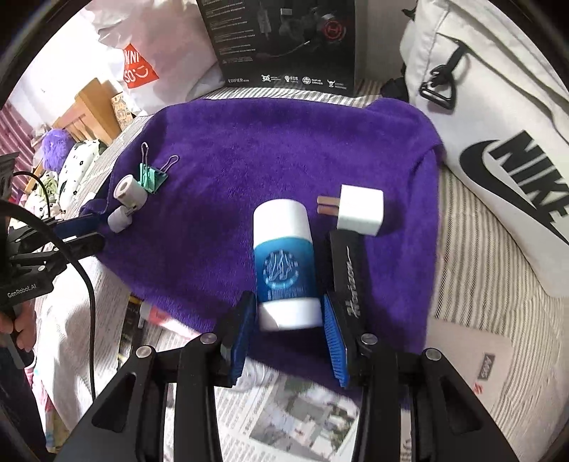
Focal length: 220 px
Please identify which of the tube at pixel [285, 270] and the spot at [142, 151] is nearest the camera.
The tube at pixel [285, 270]
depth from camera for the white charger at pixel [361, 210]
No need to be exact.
0.13 m
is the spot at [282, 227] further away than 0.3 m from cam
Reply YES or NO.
NO
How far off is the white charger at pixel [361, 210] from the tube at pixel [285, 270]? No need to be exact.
0.06 m
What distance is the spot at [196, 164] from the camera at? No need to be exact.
0.21 m
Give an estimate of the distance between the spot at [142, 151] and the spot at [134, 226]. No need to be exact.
0.10 m
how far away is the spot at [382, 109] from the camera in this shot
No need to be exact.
0.16 m
